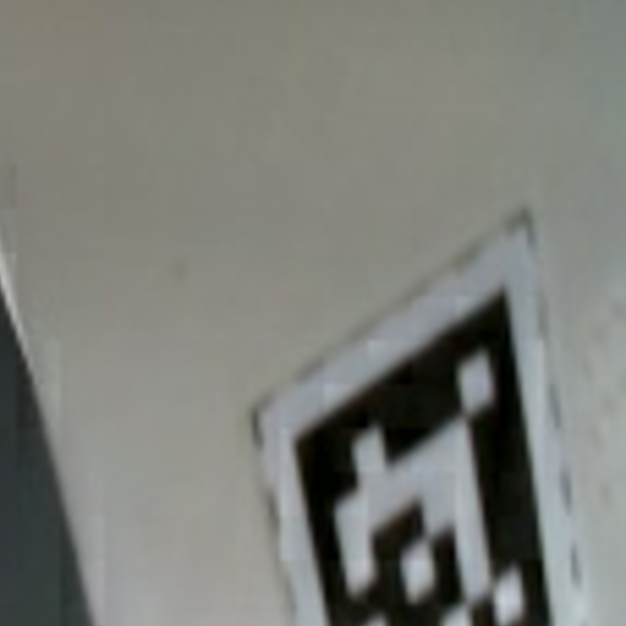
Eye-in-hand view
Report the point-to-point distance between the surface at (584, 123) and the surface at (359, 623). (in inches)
1.3 inches or so.
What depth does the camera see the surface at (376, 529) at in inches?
The surface at (376, 529) sits about 3.2 inches away.
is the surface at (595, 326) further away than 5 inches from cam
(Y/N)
N
